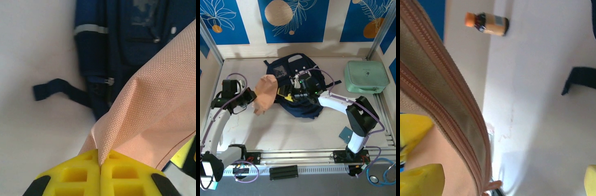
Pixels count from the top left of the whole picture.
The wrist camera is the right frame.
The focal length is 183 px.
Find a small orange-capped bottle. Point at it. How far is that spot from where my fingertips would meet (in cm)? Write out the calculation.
Where the fingertips would meet: at (514, 173), depth ≈ 9.4 cm
Small orange-capped bottle: at (487, 23), depth ≈ 42.0 cm
Ahead = object depth - fingertip depth = 42.0 - 9.4 = 32.6 cm
Right of the fingertips ≈ -5.7 cm
Down from the fingertips ≈ -22.8 cm
Straight-line distance = √(ahead² + right² + down²) = √(32.6² + (-5.7)² + (-22.8)²) = 40.2 cm
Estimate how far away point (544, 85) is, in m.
0.327
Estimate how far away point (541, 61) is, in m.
0.334
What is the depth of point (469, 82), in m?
0.594
